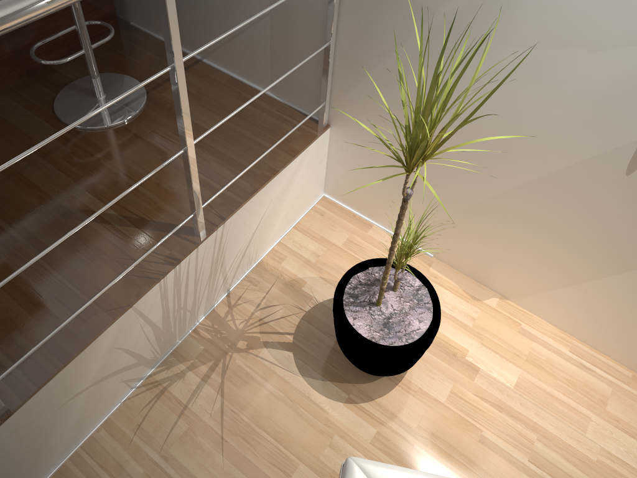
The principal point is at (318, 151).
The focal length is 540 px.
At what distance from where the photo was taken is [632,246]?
182 cm

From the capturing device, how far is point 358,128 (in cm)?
229

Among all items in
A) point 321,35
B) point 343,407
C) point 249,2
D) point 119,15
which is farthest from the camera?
point 119,15

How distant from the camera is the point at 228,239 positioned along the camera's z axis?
2065 mm

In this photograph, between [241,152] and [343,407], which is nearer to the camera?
[343,407]

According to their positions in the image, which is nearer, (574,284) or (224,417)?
(224,417)

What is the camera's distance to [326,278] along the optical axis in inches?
92.5

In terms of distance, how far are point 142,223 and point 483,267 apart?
4.58 feet

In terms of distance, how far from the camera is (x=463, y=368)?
2.10m

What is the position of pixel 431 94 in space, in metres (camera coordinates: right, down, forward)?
(0.24, -0.12, 1.17)

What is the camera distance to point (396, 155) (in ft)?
4.55

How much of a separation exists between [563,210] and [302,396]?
1149 millimetres

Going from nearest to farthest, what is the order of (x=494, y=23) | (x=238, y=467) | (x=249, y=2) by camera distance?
(x=494, y=23)
(x=238, y=467)
(x=249, y=2)

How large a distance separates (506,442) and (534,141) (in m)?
1.06

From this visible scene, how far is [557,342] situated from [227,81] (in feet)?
5.94

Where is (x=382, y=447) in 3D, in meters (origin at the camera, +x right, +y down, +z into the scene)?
(0.22, 1.02, 1.88)

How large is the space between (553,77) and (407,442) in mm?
1320

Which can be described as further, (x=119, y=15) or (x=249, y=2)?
(x=119, y=15)

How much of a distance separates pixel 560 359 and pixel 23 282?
1980 mm

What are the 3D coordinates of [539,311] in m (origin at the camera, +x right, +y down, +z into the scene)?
(0.92, 0.66, 2.25)

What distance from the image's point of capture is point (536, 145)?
1830mm

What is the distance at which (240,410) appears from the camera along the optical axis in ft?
6.34

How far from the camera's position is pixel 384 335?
71.9 inches
